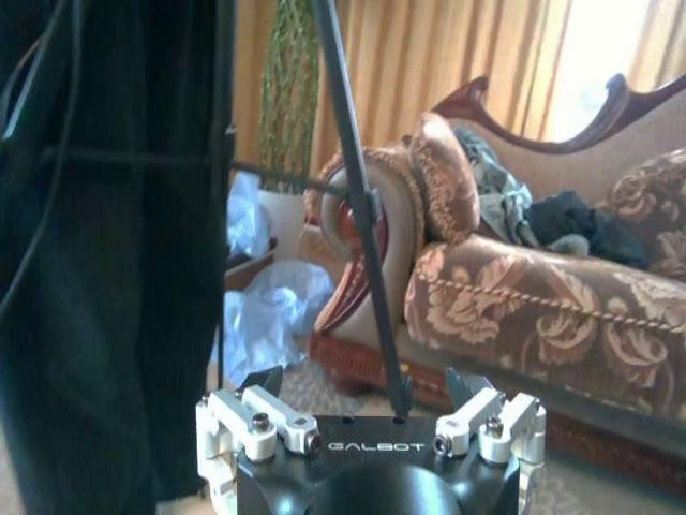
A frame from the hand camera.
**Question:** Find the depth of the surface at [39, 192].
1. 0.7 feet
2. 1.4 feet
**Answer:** 2

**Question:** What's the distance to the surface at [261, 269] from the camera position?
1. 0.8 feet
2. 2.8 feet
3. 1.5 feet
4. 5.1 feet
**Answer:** 4

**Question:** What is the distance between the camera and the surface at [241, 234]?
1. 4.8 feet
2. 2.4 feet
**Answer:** 1

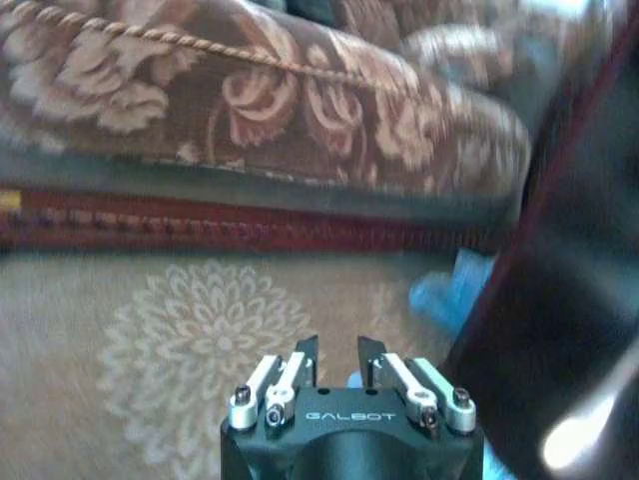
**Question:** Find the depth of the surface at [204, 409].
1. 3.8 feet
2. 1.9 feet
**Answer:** 2

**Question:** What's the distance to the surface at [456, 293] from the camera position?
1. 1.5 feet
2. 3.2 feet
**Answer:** 2

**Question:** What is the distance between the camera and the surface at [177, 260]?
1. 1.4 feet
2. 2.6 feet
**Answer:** 2

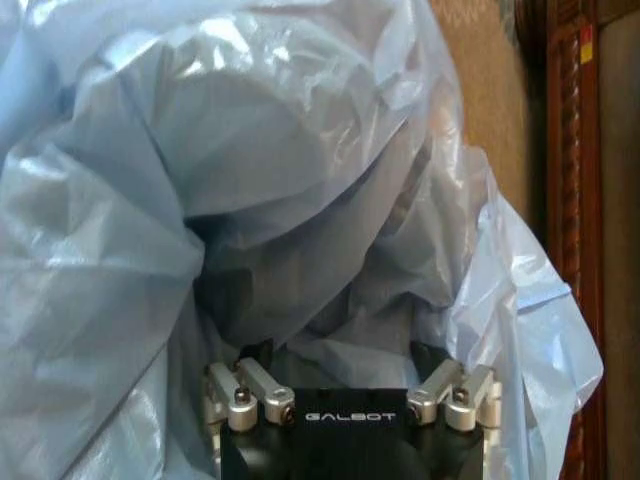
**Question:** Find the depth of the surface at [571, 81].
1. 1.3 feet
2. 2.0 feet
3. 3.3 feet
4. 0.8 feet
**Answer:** 2

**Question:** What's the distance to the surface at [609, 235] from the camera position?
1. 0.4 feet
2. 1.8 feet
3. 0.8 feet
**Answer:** 2

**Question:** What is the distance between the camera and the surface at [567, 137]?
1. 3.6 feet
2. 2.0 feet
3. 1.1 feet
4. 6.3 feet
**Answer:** 2

